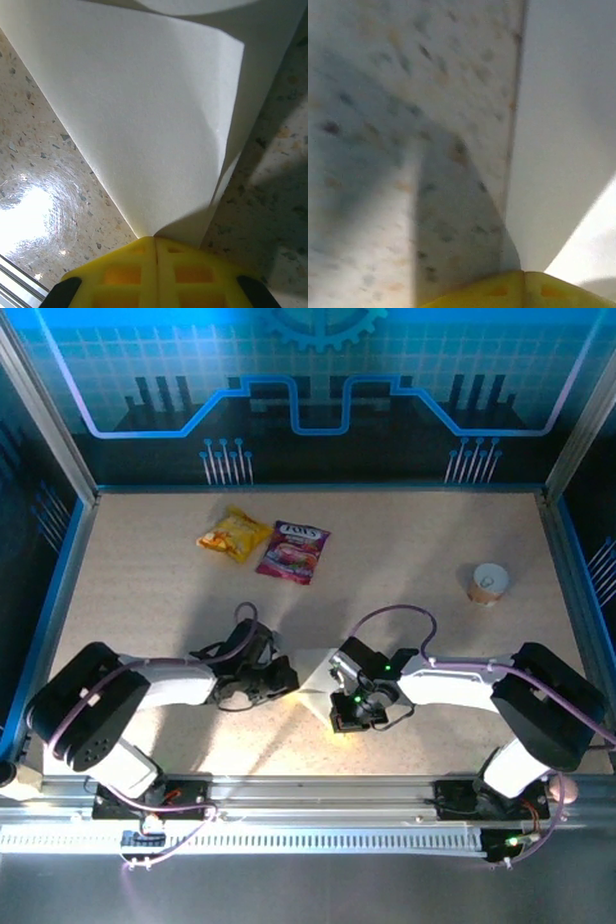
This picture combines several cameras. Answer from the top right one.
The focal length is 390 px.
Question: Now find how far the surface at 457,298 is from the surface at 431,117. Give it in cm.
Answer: roughly 3.6cm

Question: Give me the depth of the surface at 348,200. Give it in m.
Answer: The depth is 0.066m.

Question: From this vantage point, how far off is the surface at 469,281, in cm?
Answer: Around 8.4cm.

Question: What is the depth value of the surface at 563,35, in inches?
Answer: Looks like 3.1in.

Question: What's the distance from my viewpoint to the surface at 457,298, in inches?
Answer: Somewhere near 3.1in.

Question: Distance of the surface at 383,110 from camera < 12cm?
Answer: yes

